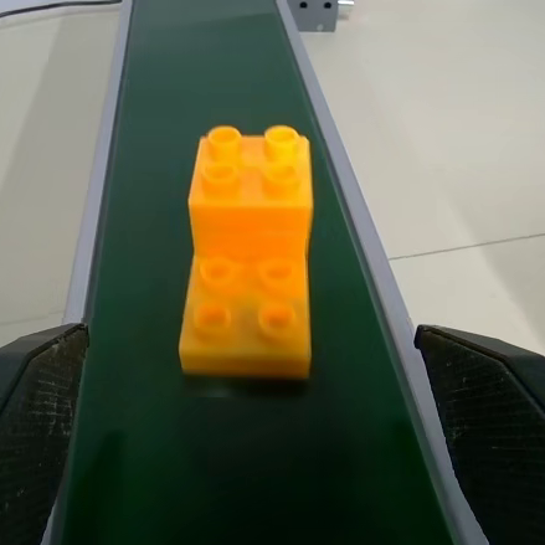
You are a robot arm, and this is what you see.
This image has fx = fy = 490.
Width across the stepped yellow-orange block, please. A rough figure will do.
Close to 27 millimetres.

Roughly how long would you say the stepped yellow-orange block is? A rough figure will do.
Probably 61 millimetres.

Quick one: depth of the stepped yellow-orange block? A rough figure will do.
The stepped yellow-orange block sits about 116 millimetres away.

